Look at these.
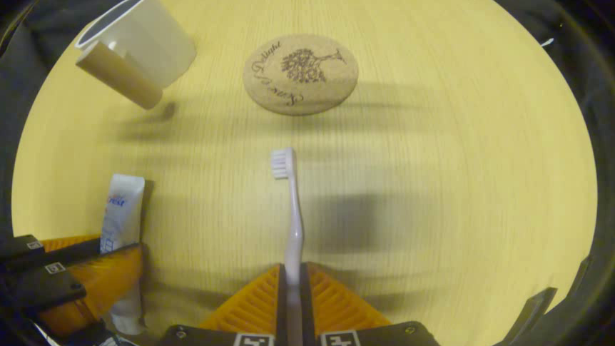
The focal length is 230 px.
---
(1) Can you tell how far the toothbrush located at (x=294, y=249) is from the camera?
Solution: 14.2 cm.
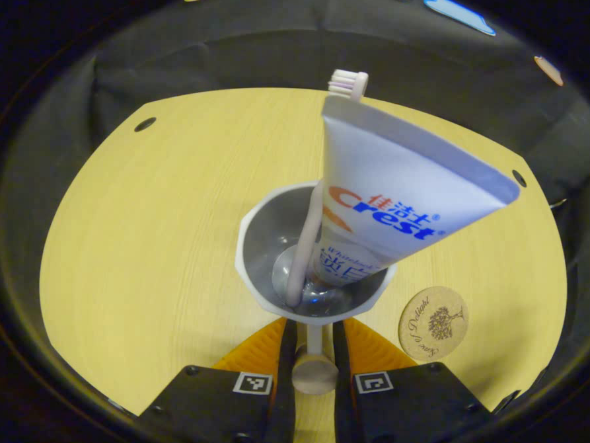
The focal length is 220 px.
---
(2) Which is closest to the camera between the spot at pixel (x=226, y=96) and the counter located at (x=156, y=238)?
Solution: The counter located at (x=156, y=238).
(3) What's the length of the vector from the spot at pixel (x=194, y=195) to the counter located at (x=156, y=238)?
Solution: 7.9 cm.
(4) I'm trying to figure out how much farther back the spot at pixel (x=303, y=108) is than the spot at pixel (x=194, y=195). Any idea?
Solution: 10.4 cm.
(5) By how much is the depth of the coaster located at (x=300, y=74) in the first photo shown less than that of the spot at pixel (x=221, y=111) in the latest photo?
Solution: 18.7 cm.
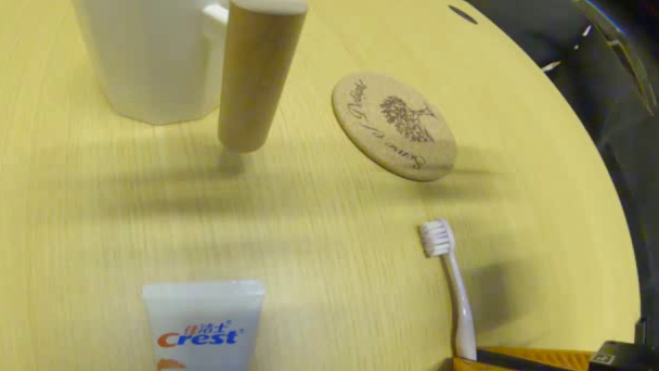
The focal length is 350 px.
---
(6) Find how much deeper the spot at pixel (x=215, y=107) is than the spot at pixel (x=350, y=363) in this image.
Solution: 3.7 cm.
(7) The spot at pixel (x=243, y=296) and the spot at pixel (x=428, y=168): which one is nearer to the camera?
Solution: The spot at pixel (x=243, y=296).
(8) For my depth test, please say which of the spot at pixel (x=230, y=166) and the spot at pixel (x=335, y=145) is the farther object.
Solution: The spot at pixel (x=335, y=145).
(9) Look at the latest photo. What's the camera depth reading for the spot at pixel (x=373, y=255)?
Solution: 17.9 cm.
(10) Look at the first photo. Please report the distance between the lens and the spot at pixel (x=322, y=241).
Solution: 14.6 cm.
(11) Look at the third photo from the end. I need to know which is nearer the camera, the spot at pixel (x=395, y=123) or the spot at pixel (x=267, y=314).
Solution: The spot at pixel (x=267, y=314).
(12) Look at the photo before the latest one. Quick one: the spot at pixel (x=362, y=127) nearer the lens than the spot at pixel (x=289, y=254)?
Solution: Yes.
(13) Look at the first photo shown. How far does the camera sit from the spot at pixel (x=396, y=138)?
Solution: 15.9 cm.
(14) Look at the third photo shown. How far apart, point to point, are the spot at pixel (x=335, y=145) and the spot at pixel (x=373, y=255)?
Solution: 7.3 cm.
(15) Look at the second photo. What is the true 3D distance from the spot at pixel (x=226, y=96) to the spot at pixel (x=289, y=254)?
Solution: 46.4 cm.
